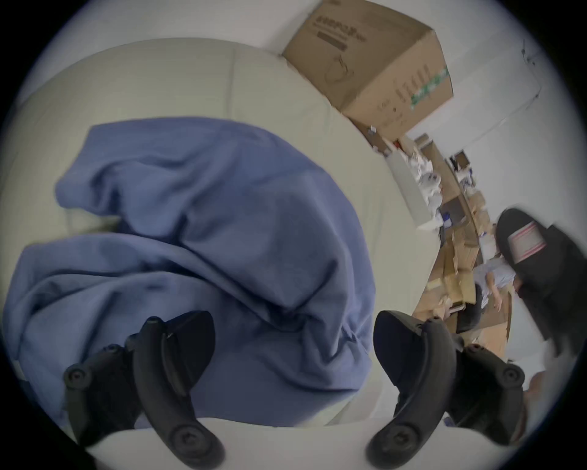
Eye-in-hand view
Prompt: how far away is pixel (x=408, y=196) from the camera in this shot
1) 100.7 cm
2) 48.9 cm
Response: 2)

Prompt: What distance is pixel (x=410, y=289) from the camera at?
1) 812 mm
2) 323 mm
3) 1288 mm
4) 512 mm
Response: 2)

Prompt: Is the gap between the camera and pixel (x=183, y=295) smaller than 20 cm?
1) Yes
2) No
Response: 1)

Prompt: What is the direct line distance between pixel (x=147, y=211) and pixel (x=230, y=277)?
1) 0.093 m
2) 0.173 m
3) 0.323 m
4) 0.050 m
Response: 1)

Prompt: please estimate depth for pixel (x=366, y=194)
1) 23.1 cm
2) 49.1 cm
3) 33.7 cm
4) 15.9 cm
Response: 3)

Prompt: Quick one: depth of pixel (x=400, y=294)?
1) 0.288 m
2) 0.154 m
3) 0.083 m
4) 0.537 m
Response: 1)

